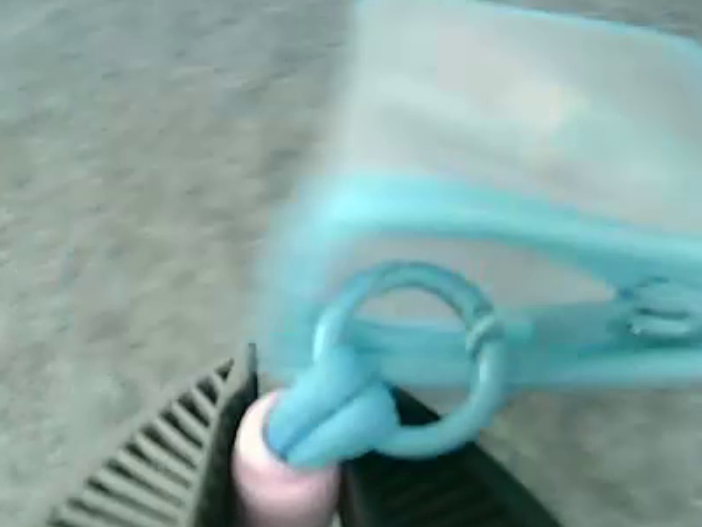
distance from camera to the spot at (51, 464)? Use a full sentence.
Relative to the camera, the spot at (51, 464) sits at a depth of 22.4 cm.

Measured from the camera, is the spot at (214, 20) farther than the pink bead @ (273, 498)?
yes

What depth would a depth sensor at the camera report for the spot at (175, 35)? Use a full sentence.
The z-distance from the camera to the spot at (175, 35) is 32.1 cm.

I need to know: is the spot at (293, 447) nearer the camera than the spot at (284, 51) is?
yes

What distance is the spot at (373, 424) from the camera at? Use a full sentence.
The spot at (373, 424) is at a depth of 9.8 cm.

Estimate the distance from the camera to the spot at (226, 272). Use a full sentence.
Seen from the camera, the spot at (226, 272) lies at a depth of 25.3 cm.

